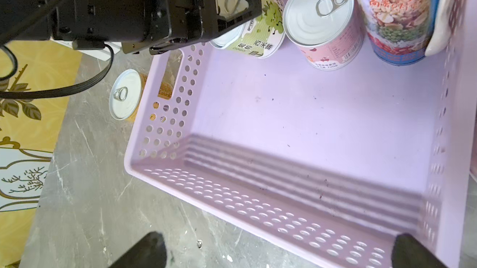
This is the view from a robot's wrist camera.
The side offset from the fingertips to the pink can at (321,23) works out to 0.046m right.
Counting only the direction the gripper points, the pink can at (321,23) is ahead of the jaw tips by 0.193m.
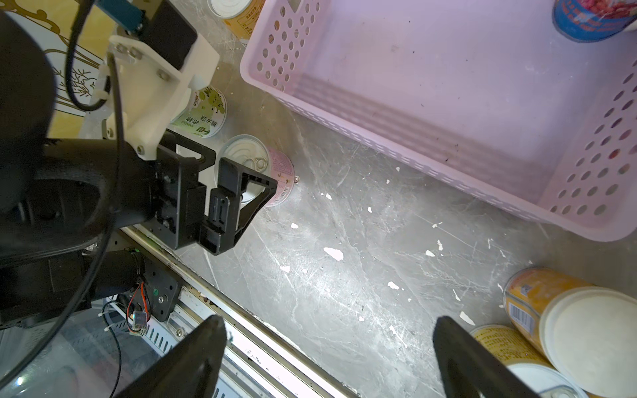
The side offset from the fingertips to the blue can works out to 0.237m right.
Counting only the direction the gripper points, the blue can is ahead of the jaw tips by 0.188m.
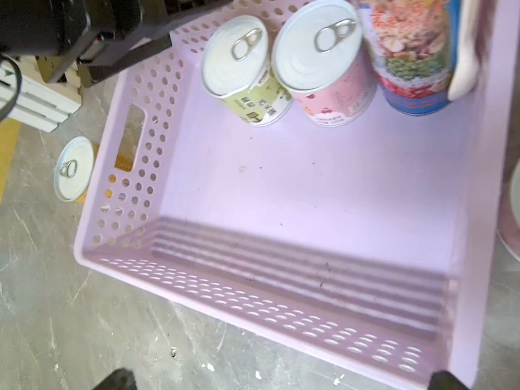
The side offset from the fingertips to the pink can at (319,56) works out to 0.034m right.
Counting only the direction the gripper points, the pink can at (319,56) is ahead of the jaw tips by 0.209m.
